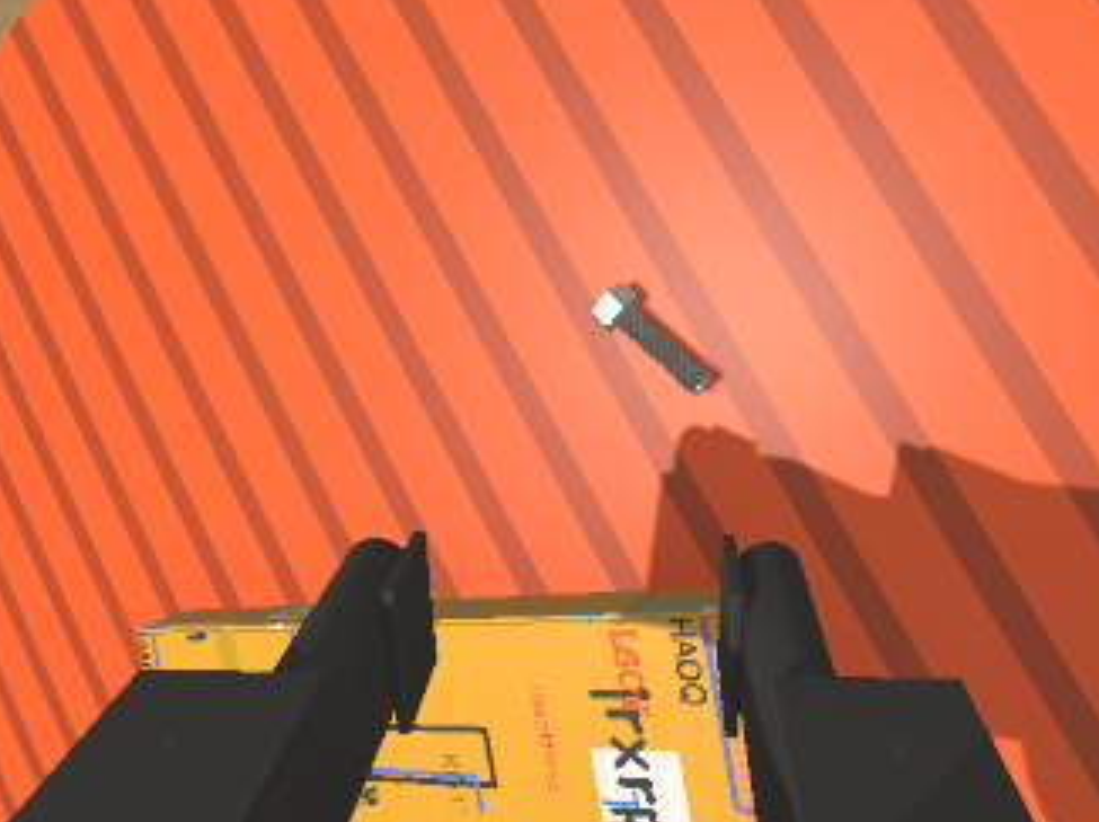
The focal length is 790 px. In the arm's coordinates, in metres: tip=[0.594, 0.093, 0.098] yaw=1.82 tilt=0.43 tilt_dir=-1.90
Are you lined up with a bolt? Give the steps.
Bolt: pixel (650, 336)
Spot straight below the gripper: (713, 479)
Gap right in the picture ≈ -0.013 m
Gap up in the picture ≈ 0.031 m
Picture right, in the arm's axes = (cos(yaw), sin(yaw)) = (cos(1.82), sin(1.82)) = (-0.247, 0.969)
Picture up, in the arm's axes = (-sin(yaw), cos(yaw)) = (-0.969, -0.247)
Move = gap right × picture right + gap up × picture up = -0.013 × (-0.247, 0.969) + 0.031 × (-0.969, -0.247) = (-0.027, -0.020) m
Target = tip + move = (0.594, 0.093) + (-0.027, -0.020) = (0.567, 0.073) m
Length of the move = √((-0.027)² + (-0.020)²) = 0.034 m
Lined up (within 0.02 m)? 0.034 ≥ 0.02, so no
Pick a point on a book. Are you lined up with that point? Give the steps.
Book: pixel (535, 752)
Spot straight below the gripper: (713, 479)
Gap right in the picture ≈ -0.036 m
Gap up in the picture ≈ -0.063 m
Picture right, in the arm's axes = (cos(yaw), sin(yaw)) = (cos(1.82), sin(1.82)) = (-0.247, 0.969)
Picture up, in the arm's axes = (-sin(yaw), cos(yaw)) = (-0.969, -0.247)
Move = gap right × picture right + gap up × picture up = -0.036 × (-0.247, 0.969) + (-0.063) × (-0.969, -0.247) = (0.070, -0.019) m
Target = tip + move = (0.594, 0.093) + (0.070, -0.019) = (0.664, 0.074) m
Length of the move = √(0.070² + (-0.019)²) = 0.073 m
Lined up (within 0.02 m)? 0.073 ≥ 0.02, so no
